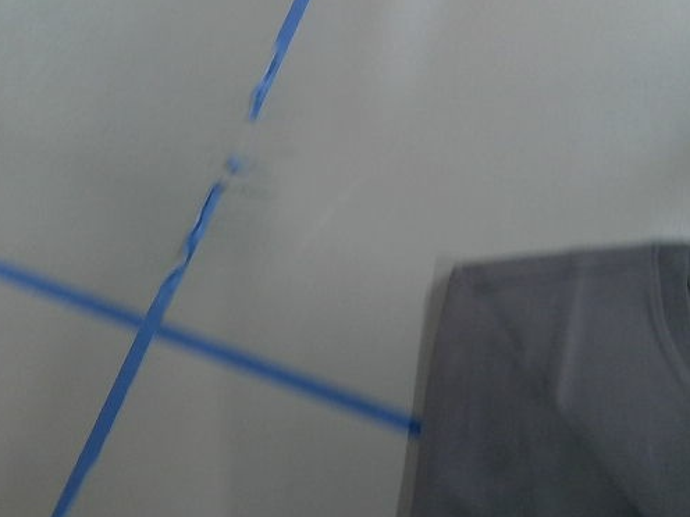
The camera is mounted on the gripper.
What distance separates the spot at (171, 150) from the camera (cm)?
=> That's 40.9 centimeters.
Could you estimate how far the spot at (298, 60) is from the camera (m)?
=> 0.435 meters, roughly.
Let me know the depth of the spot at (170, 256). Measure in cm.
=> Approximately 38.6 centimeters.
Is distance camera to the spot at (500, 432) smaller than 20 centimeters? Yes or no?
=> no
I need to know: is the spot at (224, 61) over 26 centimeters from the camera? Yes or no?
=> yes
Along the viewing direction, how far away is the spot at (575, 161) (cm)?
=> Roughly 42.2 centimeters from the viewpoint.
